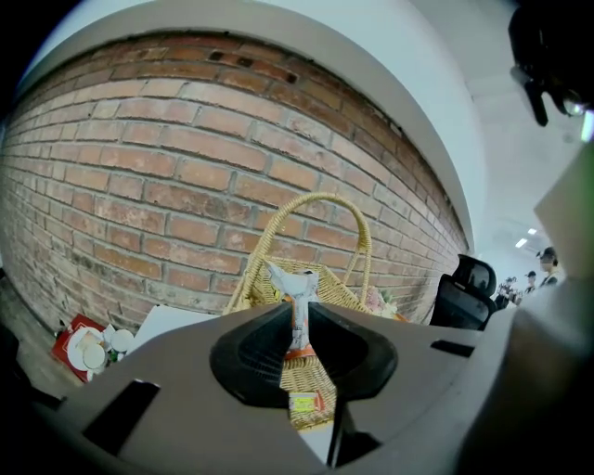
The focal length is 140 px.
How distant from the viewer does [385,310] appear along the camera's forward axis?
342mm

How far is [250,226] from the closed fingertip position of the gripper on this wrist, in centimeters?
22.5

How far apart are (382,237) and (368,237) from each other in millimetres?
337

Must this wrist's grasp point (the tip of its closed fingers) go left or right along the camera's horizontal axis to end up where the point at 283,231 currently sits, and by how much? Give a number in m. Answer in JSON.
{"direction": "left", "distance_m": 0.044}

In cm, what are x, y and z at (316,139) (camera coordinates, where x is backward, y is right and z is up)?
(-28.8, 3.9, 22.5)

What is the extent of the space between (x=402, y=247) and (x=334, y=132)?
50.9 cm

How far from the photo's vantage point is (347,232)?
383mm

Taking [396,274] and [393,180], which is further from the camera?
[396,274]

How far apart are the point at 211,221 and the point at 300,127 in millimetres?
283

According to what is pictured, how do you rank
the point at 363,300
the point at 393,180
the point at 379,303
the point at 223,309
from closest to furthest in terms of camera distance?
the point at 363,300 < the point at 223,309 < the point at 379,303 < the point at 393,180

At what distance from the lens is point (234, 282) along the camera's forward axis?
0.307 metres

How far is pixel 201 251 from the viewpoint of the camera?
0.872ft

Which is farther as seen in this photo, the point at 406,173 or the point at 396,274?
the point at 396,274

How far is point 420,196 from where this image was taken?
0.483 metres

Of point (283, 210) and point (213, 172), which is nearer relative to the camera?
point (283, 210)

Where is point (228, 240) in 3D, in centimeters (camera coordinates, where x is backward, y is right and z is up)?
(-28.1, -15.2, -1.1)

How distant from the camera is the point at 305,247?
348 mm

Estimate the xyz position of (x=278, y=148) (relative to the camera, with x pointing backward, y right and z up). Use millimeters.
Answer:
(-268, -44, 185)

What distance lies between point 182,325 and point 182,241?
0.196m

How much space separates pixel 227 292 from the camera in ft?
1.007

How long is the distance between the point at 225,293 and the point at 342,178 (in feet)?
1.356

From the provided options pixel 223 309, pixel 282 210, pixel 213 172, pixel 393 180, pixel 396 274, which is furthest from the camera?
pixel 396 274

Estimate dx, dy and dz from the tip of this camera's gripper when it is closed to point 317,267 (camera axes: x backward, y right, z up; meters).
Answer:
(-0.169, 0.030, -0.012)

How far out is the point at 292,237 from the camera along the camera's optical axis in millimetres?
330

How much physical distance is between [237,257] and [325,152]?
1.052ft

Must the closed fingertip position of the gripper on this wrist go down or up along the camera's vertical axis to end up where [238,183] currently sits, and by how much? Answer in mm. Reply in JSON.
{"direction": "up", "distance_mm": 160}

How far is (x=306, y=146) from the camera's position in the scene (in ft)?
0.936
